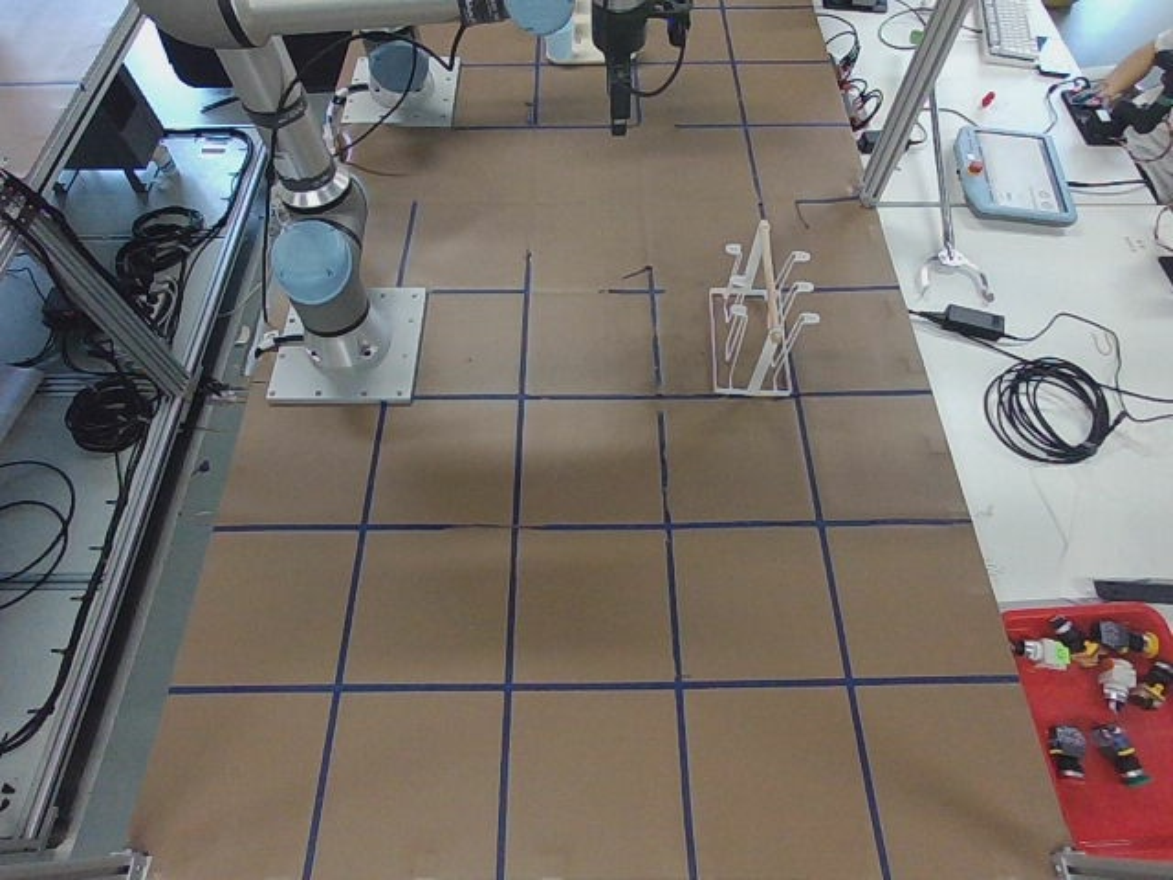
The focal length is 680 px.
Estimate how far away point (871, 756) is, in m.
0.90
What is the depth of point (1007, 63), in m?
1.76
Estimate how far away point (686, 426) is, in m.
1.15
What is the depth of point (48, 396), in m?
1.96
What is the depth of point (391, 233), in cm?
137.9
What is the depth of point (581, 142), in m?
1.52
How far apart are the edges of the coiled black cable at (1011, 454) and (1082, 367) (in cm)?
23.3
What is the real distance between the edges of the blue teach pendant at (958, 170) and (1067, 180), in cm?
23.9
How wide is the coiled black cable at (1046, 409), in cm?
20.5
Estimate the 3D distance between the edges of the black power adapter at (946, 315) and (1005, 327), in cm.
11.0
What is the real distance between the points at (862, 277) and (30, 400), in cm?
223.7
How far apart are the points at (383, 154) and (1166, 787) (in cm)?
173.7
